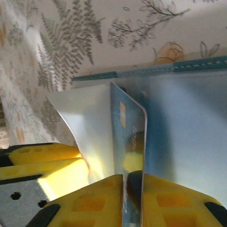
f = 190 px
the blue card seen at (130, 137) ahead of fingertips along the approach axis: 0.015 metres
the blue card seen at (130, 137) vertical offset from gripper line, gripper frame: 0.018 metres up
